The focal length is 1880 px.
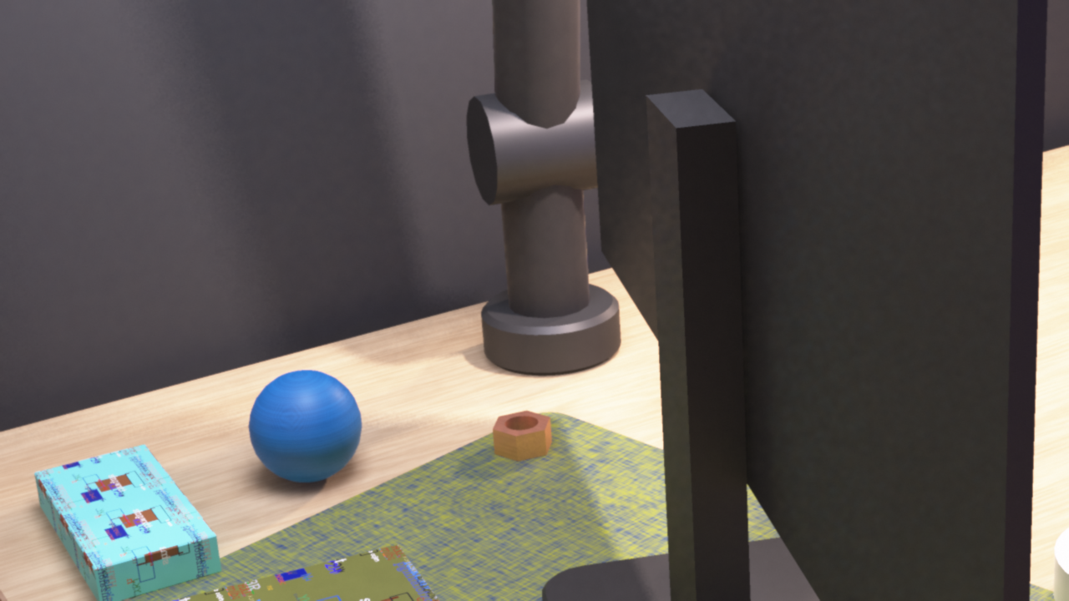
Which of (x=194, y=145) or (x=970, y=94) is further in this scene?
(x=194, y=145)

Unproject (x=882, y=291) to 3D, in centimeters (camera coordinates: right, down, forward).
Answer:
(11.3, -0.3, 61.0)

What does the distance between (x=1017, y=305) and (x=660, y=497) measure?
0.578 m

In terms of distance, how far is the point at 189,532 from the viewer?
40.01 inches

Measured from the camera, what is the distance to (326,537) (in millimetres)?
1049

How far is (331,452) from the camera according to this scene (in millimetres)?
1088

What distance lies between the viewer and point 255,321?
1.324 meters

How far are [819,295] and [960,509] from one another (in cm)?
13.8

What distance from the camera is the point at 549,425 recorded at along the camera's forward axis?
1.139 meters

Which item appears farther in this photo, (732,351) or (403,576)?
(403,576)

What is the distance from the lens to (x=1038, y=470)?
1.067 meters

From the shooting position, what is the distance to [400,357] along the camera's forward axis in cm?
128.9

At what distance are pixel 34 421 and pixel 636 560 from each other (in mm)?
484

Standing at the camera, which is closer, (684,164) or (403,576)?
(684,164)

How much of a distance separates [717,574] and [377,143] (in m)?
0.582

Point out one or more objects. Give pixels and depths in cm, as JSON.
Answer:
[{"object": "box", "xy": [127, 524], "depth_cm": 103.0}]

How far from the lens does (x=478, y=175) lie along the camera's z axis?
123.7cm

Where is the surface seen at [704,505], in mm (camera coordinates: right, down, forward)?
(75, 90, 824)
